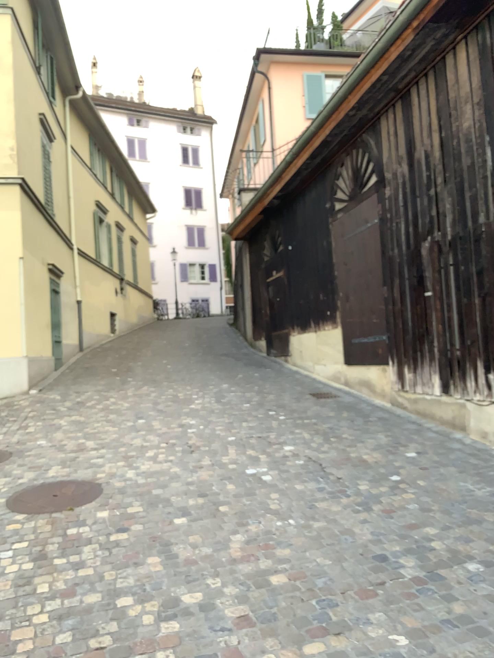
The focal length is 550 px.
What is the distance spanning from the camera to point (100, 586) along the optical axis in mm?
3021

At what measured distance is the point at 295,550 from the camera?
335 cm

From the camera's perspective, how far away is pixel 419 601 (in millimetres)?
2750

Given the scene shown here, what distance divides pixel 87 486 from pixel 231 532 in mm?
1599

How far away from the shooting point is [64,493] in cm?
449

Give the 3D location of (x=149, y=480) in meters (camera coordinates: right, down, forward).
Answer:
(-0.85, 1.32, 4.77)

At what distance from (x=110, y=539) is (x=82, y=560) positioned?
29 centimetres

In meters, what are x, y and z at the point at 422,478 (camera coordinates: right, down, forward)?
(1.44, 1.25, 4.59)

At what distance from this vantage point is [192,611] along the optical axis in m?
2.75

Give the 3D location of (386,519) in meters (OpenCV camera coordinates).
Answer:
(0.94, 1.31, 3.77)

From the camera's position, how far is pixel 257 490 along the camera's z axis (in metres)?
4.41

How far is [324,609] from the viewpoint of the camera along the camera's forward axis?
272cm

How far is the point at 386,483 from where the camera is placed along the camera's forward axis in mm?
4496

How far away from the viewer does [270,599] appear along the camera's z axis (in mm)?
2828
